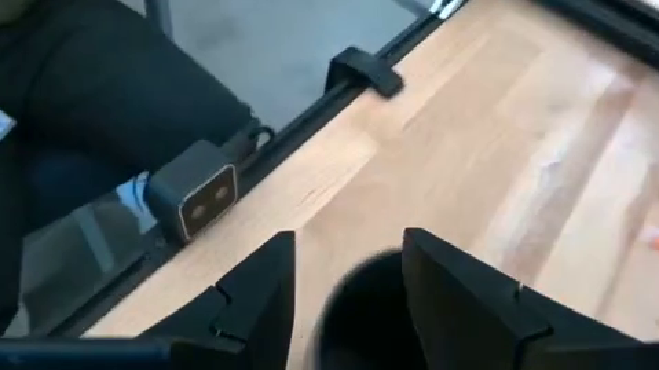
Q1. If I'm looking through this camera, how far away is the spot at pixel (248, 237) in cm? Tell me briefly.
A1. The depth of the spot at pixel (248, 237) is 28.5 cm.

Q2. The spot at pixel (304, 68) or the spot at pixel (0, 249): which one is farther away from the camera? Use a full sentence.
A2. Of the spot at pixel (304, 68) and the spot at pixel (0, 249), the more distant from the viewpoint is the spot at pixel (304, 68).

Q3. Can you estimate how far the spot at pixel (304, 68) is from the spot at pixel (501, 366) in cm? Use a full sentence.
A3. Between the spot at pixel (501, 366) and the spot at pixel (304, 68), the distance is 151.9 cm.

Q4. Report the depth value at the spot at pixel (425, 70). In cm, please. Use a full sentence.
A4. In camera coordinates, the spot at pixel (425, 70) has a depth of 39.8 cm.

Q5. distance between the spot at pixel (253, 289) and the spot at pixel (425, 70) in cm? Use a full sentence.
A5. In the real scene, the spot at pixel (253, 289) and the spot at pixel (425, 70) are separated by 36.0 cm, point to point.

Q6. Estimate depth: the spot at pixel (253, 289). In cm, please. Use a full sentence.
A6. The camera is separated from the spot at pixel (253, 289) by 7.2 cm.

